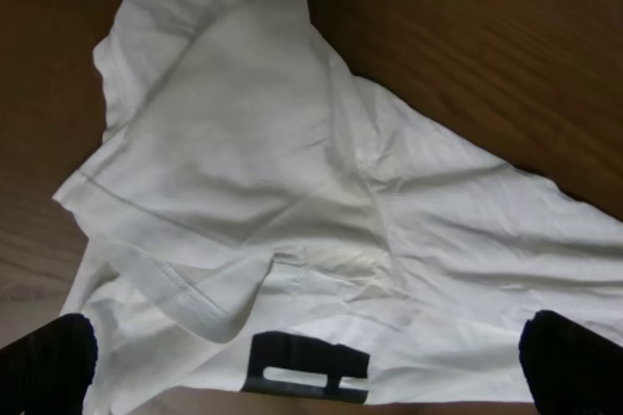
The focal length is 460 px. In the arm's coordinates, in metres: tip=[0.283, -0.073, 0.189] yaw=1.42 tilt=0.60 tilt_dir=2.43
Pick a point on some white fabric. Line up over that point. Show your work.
White fabric: pixel (288, 210)
Going straight down, the gripper lands at: (203, 245)
Offset right in the picture ≈ 0.052 m
Offset up in the picture ≈ 0.020 m
Picture right, in the arm's axes = (cos(yaw), sin(yaw)) = (cos(1.42), sin(1.42)) = (0.150, 0.989)
Picture up, in the arm's axes = (-sin(yaw), cos(yaw)) = (-0.989, 0.150)
Move = offset right × picture right + offset up × picture up = 0.052 × (0.150, 0.989) + 0.020 × (-0.989, 0.150) = (-0.012, 0.054) m
Goal = tip + move = (0.283, -0.073) + (-0.012, 0.054) = (0.271, -0.019) m
Length of the move = √((-0.012)² + 0.054²) = 0.055 m
Lined up before the move (within 0.02 m)? 0.055 ≥ 0.02, so no
